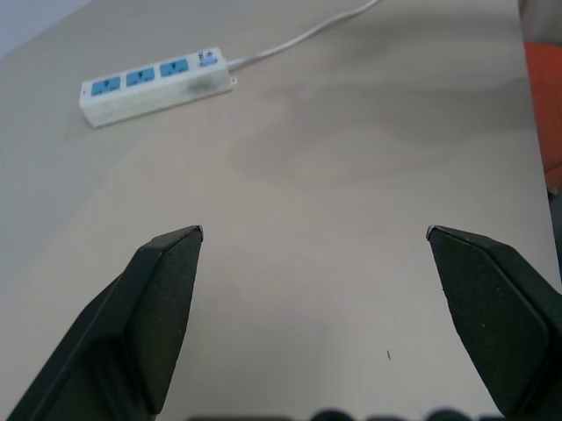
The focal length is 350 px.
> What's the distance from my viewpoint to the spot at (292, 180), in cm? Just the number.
28.9
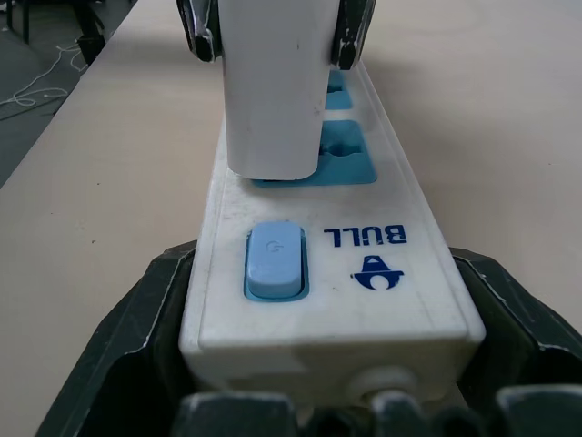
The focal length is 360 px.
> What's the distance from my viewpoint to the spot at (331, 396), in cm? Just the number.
7.0
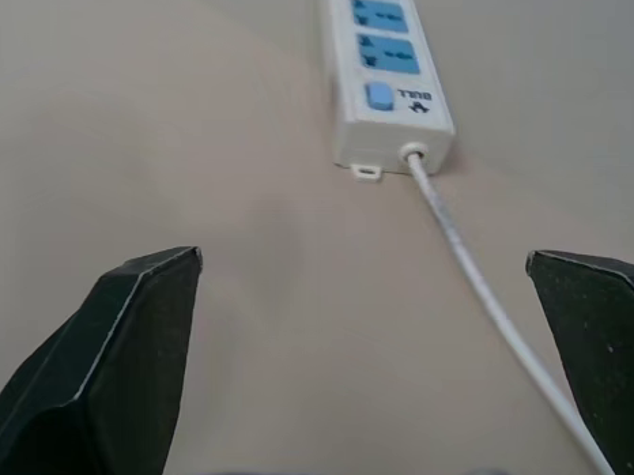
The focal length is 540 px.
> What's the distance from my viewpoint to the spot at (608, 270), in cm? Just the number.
7.9
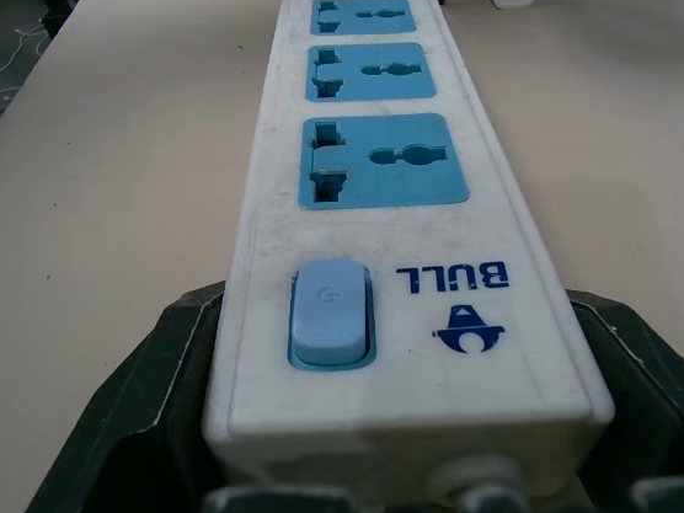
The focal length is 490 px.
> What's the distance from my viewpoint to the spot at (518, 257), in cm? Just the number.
7.7
